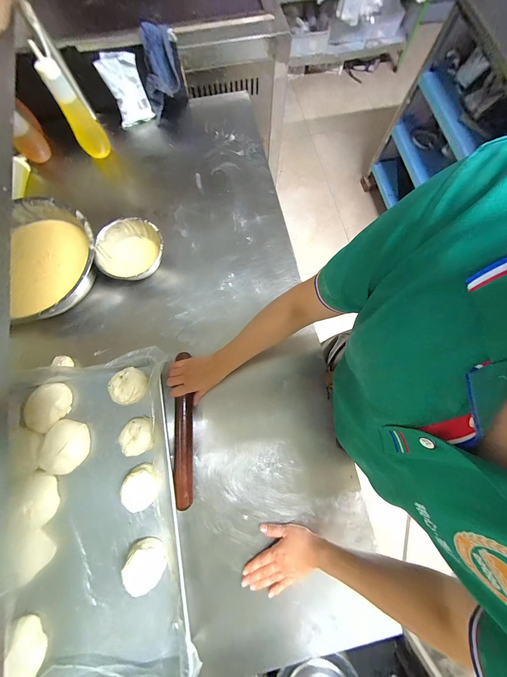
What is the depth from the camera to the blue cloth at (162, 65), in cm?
66.2
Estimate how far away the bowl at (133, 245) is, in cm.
57.9
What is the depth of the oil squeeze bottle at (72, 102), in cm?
59.5
